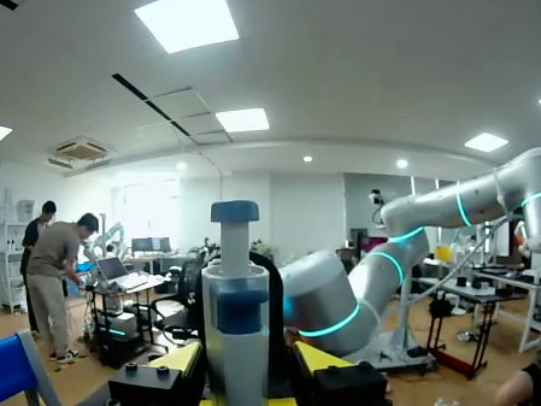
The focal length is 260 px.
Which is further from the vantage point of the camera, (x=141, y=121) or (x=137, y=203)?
(x=137, y=203)

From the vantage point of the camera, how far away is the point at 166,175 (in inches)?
204.18

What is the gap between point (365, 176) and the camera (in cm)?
546.0

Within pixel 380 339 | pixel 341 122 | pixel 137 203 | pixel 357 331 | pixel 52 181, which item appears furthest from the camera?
pixel 137 203

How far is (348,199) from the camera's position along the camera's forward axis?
5402mm

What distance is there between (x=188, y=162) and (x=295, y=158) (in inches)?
75.84

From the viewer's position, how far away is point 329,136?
3.81m

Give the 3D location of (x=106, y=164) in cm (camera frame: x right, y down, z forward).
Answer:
(-290.2, -82.4, 392.1)

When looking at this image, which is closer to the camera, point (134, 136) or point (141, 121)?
point (141, 121)

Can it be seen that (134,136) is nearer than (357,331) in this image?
No

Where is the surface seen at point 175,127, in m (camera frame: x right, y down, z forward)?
(-1.247, -1.072, 3.205)

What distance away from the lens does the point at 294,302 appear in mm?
322

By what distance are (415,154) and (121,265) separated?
4.55 meters

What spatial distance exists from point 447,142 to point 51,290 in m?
5.38

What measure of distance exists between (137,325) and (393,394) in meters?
2.55

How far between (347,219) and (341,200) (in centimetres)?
42.9

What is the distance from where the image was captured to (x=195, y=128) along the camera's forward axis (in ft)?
10.98

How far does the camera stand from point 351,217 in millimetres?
5342

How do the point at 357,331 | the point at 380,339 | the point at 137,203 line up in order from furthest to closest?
the point at 137,203 → the point at 380,339 → the point at 357,331

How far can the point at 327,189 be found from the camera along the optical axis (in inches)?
212.85

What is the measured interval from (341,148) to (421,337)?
2969 millimetres

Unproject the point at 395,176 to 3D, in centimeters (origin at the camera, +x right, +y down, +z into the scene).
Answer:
(289.8, -71.2, 544.3)

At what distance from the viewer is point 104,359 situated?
1616mm
